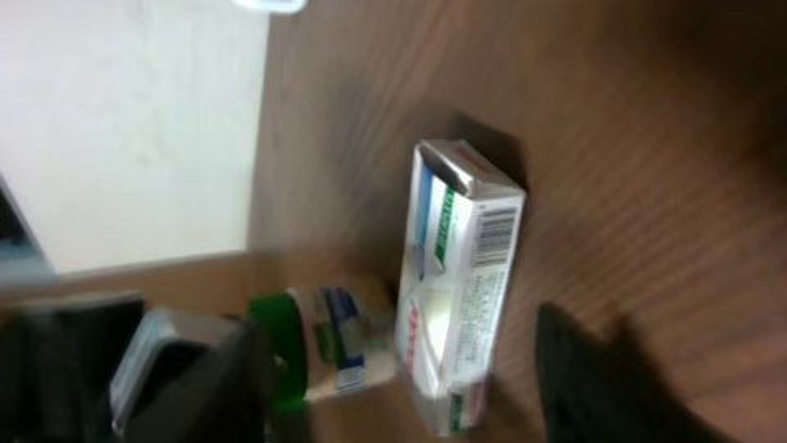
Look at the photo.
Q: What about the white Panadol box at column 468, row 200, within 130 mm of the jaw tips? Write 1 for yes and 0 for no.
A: 1
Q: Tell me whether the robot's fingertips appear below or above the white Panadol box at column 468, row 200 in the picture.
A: below
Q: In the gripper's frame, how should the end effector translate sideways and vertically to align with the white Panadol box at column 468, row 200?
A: right 28 mm; down 21 mm
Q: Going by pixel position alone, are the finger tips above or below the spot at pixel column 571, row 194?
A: below
